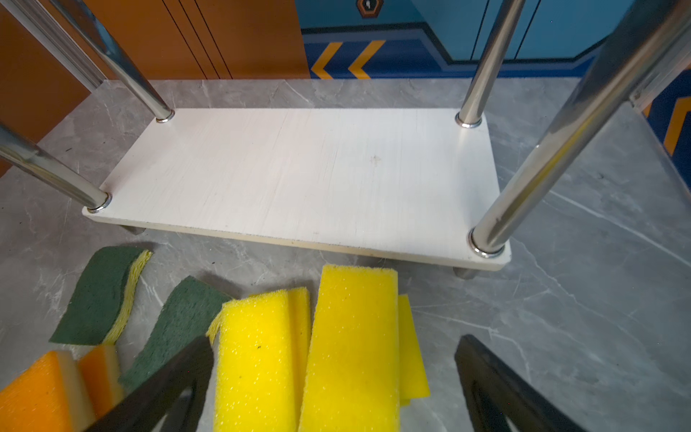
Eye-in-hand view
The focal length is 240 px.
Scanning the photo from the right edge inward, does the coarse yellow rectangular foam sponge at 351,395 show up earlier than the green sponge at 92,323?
yes
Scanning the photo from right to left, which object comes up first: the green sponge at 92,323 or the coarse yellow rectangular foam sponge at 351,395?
the coarse yellow rectangular foam sponge
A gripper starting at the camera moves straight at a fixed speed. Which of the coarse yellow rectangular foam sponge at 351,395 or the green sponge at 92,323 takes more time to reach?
the green sponge
